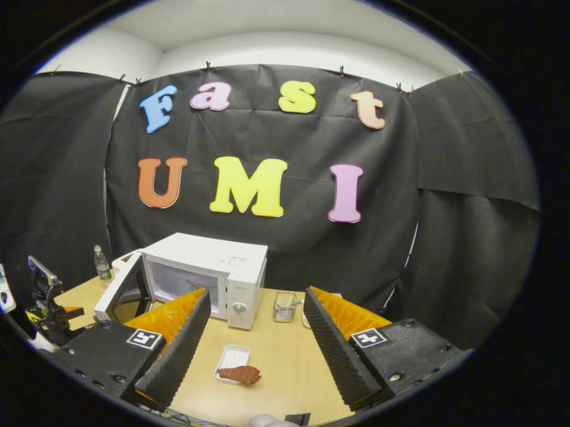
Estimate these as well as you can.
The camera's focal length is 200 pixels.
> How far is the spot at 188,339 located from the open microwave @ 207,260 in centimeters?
Around 50.2 centimetres, point to point.
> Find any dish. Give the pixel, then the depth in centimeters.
231,358, 35.9 centimetres
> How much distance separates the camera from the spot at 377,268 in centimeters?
89.2 centimetres.
